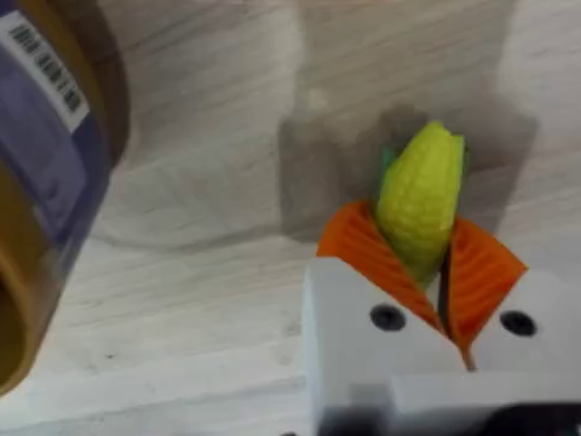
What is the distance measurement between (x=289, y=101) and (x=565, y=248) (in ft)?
0.520

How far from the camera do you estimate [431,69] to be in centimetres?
17.4

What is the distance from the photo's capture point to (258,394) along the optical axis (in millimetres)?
290

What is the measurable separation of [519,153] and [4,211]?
0.191 metres

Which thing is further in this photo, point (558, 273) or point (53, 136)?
point (558, 273)

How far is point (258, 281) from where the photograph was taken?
23.7cm

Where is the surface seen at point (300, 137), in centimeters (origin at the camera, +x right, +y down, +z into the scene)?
(0.4, -3.5, 19.1)

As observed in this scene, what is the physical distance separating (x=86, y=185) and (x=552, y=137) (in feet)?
0.607

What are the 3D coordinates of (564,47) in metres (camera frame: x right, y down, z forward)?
(0.105, -0.065, 0.168)

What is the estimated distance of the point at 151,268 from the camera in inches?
9.15

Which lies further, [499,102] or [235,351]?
[235,351]

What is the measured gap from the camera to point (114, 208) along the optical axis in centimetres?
21.3

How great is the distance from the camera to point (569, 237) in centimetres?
21.8

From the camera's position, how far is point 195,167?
7.86 inches

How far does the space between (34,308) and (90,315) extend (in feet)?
0.509

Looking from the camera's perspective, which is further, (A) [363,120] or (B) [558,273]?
(B) [558,273]

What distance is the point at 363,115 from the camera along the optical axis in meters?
0.185

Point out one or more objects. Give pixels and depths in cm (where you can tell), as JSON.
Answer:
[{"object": "vegetable", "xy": [421, 195]}, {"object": "bucket", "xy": [26, 182], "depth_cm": 10.8}, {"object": "barcode", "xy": [45, 66], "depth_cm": 12.5}]
